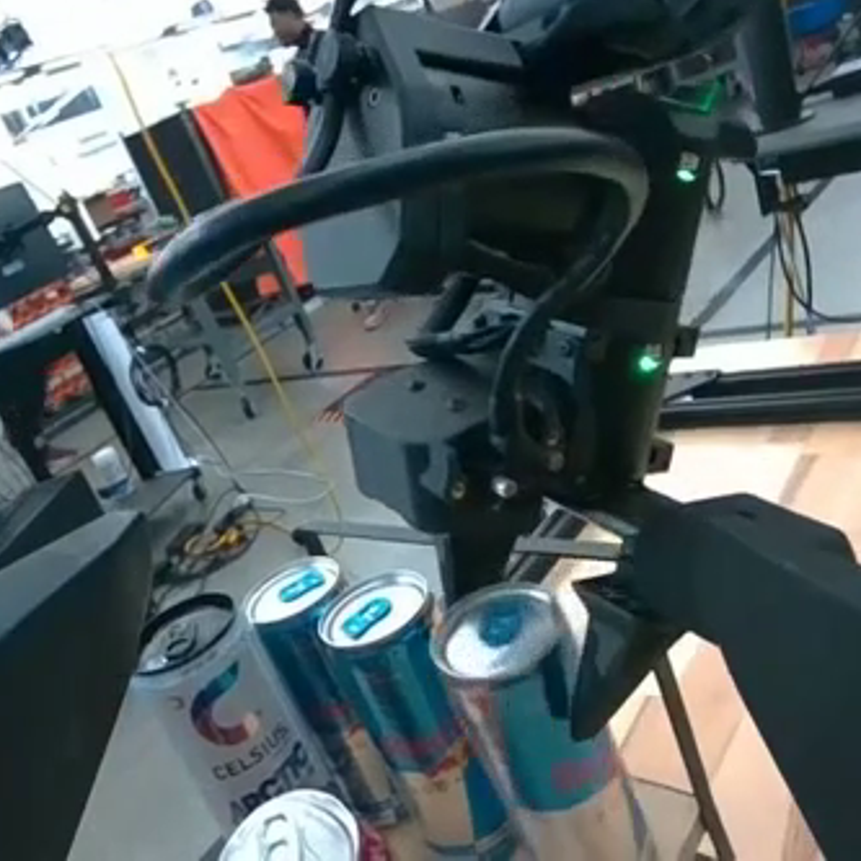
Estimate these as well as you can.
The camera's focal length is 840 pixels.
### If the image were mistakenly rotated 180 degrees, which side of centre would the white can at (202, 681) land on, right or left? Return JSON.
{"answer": "right"}

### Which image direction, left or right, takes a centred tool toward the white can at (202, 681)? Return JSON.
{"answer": "left"}

